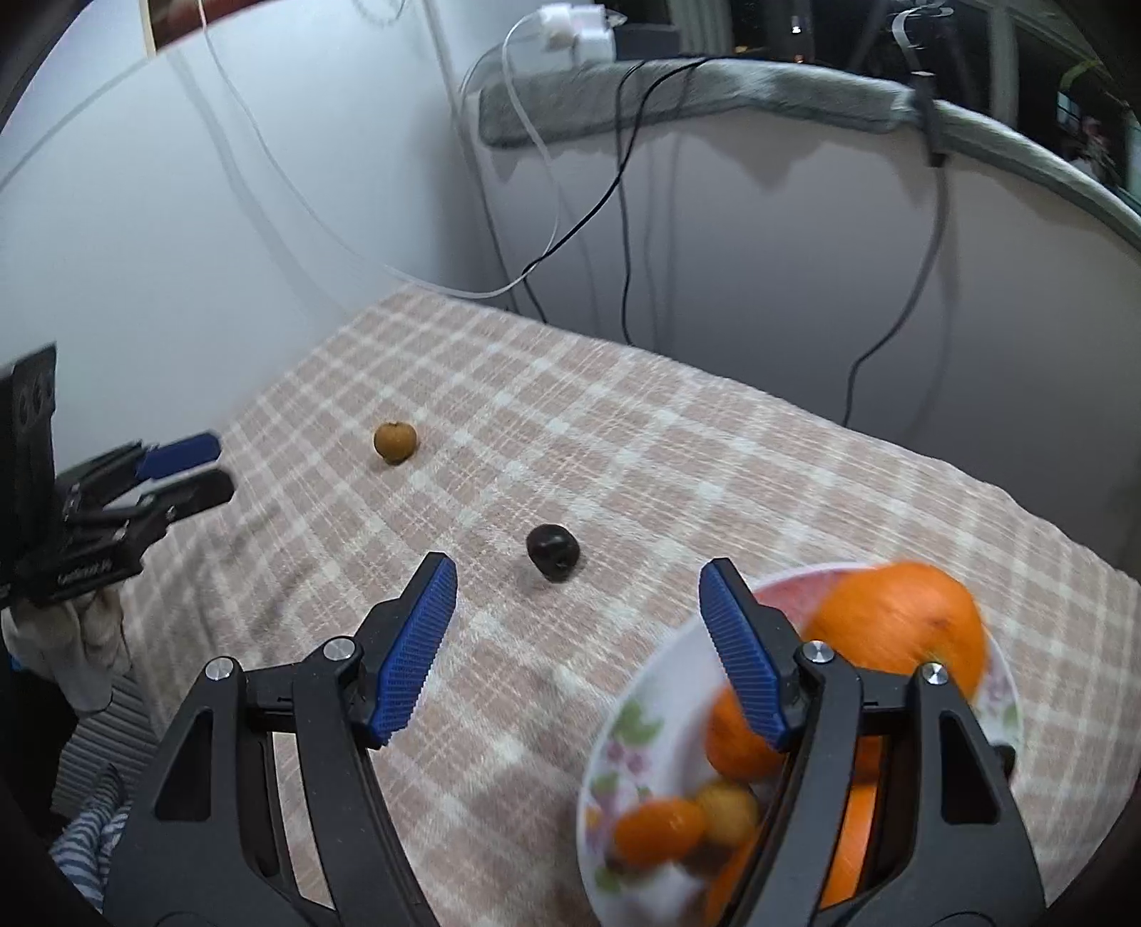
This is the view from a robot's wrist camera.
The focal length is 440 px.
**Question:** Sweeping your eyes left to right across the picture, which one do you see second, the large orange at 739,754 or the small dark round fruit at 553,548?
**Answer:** the large orange

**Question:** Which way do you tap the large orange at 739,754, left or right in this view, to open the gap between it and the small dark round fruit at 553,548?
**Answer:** right

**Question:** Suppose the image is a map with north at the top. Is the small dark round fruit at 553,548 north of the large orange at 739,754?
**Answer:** yes

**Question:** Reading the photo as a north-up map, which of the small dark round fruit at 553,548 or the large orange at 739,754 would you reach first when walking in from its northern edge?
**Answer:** the small dark round fruit

